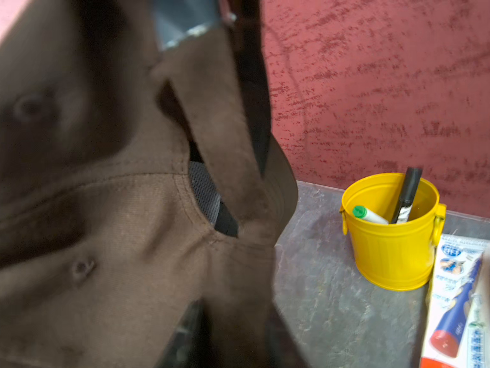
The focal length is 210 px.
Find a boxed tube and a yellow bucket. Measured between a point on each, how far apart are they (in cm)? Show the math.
Boxed tube: at (457, 306), depth: about 23.5 cm
Yellow bucket: at (391, 250), depth: about 25.2 cm
Offset across the image: about 8.1 cm
Depth offset = 25.2 - 23.5 = 1.7 cm
Distance = sqrt(offset across the image^2 + depth offset^2) = sqrt(8.1^2 + 1.7^2) = 8.3 cm
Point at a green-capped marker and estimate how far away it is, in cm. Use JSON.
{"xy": [365, 213], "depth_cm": 25.4}
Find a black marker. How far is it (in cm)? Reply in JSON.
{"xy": [408, 195], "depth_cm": 26.1}
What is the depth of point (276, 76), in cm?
49.5
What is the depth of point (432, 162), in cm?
35.8
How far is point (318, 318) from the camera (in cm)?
30.1
